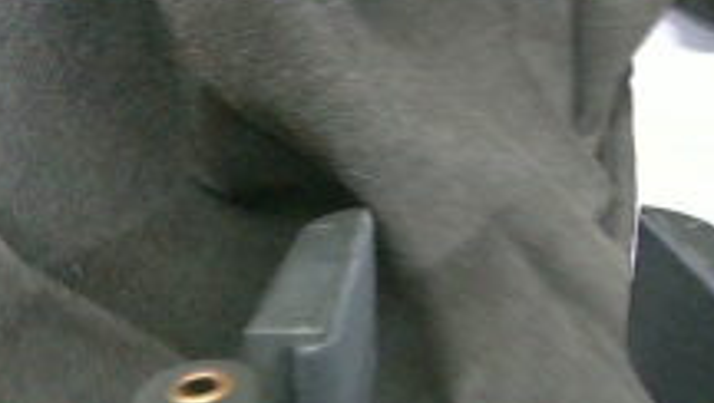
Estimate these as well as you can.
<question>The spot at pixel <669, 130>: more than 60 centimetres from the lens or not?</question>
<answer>no</answer>
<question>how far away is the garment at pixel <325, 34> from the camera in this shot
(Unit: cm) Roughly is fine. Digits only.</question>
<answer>11</answer>
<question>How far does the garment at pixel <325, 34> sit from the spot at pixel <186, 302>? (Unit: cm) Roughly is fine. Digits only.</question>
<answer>6</answer>
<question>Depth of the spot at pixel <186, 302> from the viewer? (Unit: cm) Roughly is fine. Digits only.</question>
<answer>14</answer>
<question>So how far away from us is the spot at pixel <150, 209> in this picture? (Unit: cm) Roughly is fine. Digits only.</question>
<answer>14</answer>
